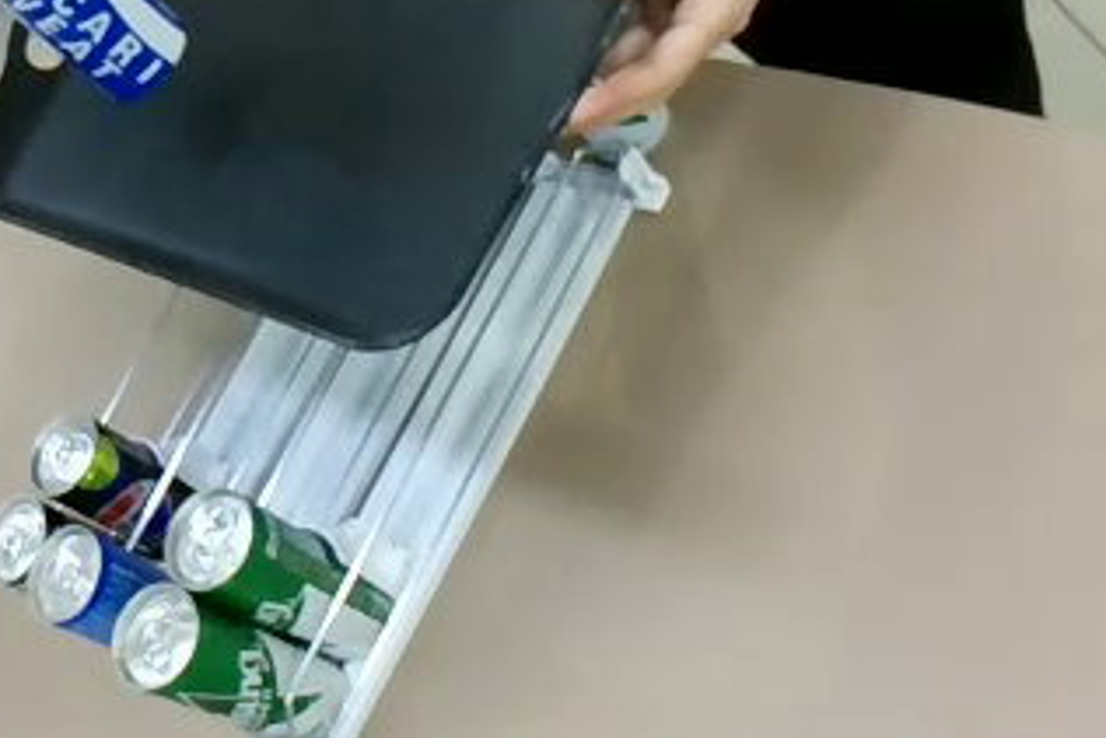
1. Tell me how wide the green can located at [190, 655] is. Measure in cm. Digits only.
4.4
2. Tell me the distance from the viewpoint to the black tray. Measure in cm. Digits only.
62.5
3. From this vantage point, how far off is the rack located at [369, 445]? Measure in cm. Digits only.
74.0
4. What's the distance from my viewpoint to the green can located at [190, 655]? Measure in cm. Digits only.
56.8
